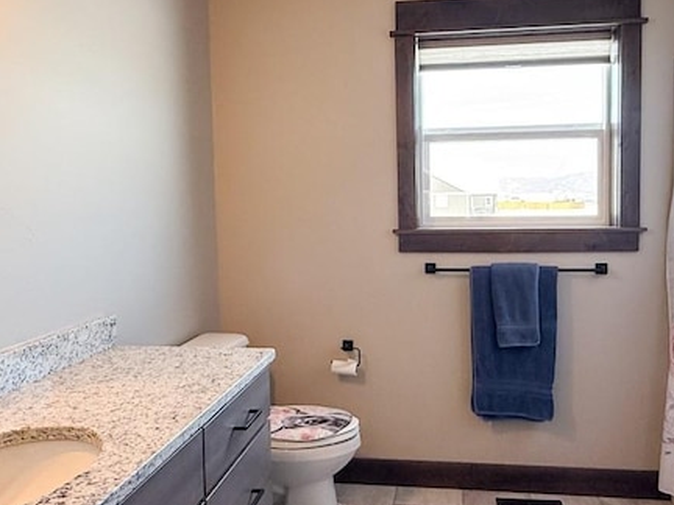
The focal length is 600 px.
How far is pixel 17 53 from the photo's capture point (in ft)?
5.18

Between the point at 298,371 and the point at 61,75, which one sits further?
the point at 298,371

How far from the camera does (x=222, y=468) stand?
4.80 ft

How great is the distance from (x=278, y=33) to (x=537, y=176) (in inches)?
51.8

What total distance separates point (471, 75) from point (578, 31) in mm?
473

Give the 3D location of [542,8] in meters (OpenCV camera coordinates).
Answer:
(0.85, -1.02, 2.40)

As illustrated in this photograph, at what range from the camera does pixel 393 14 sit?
99.9 inches

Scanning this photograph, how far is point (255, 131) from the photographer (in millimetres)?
2719

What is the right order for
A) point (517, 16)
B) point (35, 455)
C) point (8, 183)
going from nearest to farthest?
point (35, 455), point (8, 183), point (517, 16)

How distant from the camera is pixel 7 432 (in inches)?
48.9

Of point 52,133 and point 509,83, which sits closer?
point 52,133

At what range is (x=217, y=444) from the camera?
4.69ft

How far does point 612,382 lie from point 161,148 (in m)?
2.09

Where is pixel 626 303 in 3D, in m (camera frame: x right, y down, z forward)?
(1.23, 0.22, 2.48)

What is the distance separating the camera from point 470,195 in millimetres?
2638

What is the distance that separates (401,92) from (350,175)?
424mm

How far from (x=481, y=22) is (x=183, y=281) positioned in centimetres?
164

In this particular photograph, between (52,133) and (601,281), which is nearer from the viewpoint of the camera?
(52,133)

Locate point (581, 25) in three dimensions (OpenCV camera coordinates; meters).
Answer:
(1.02, -0.94, 2.39)

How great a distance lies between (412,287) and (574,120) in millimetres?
1018

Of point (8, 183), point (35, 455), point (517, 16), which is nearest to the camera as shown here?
point (35, 455)

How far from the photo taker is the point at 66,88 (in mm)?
1758

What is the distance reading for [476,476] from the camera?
2.65 metres
